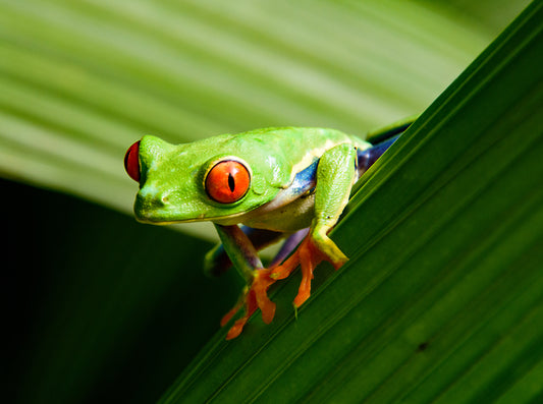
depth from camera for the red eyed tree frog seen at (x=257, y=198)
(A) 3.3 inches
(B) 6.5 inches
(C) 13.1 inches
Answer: B
